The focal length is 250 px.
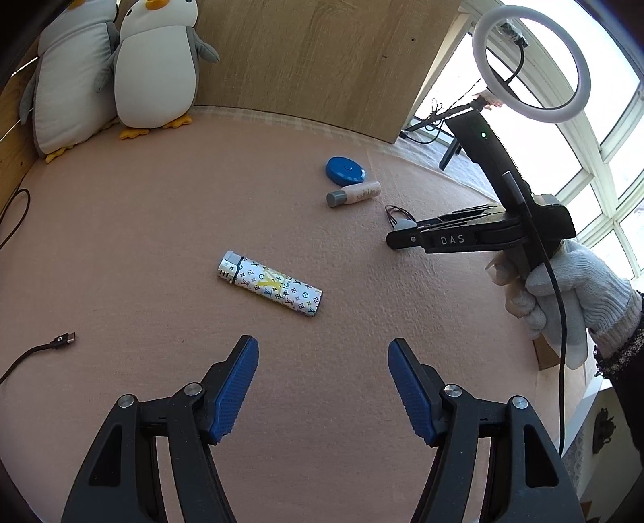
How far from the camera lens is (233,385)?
83 millimetres

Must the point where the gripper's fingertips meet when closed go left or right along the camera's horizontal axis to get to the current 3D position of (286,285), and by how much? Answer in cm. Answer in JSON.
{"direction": "left", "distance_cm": 2.7}

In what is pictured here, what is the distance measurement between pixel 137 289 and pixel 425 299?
262 mm

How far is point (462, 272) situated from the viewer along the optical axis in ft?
0.918

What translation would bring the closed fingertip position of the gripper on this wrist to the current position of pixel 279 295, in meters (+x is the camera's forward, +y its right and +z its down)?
(0.048, -0.032, -0.019)

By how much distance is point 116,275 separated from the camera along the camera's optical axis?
0.485 ft

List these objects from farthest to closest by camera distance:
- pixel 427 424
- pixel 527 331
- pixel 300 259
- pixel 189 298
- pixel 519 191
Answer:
pixel 527 331, pixel 300 259, pixel 189 298, pixel 519 191, pixel 427 424

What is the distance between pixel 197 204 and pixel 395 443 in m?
0.270

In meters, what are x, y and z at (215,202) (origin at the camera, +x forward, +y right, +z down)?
(0.213, -0.102, -0.068)

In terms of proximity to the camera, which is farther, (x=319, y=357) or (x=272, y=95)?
(x=272, y=95)

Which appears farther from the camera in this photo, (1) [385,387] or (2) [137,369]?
(1) [385,387]

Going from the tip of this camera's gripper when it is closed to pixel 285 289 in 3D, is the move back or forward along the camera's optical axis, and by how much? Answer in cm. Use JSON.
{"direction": "forward", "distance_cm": 5.2}

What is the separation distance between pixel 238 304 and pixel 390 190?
0.815ft

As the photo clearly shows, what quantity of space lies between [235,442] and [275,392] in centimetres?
4.6

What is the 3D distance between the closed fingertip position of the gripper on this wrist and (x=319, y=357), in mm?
52

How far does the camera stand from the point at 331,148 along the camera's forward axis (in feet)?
1.058

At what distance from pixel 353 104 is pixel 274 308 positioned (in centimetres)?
35.6

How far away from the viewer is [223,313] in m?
0.168

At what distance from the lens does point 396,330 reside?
0.680 feet

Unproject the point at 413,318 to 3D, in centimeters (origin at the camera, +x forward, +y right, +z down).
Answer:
(22.1, 8.5, 4.1)

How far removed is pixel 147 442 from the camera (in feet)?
0.175

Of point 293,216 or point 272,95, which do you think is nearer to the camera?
point 293,216

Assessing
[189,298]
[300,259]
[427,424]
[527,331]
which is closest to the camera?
[427,424]

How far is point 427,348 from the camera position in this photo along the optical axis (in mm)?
209

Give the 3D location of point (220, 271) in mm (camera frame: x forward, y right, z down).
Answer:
(174, -77, -2)

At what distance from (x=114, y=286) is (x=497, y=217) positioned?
28.8cm

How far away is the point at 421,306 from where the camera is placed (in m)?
0.230
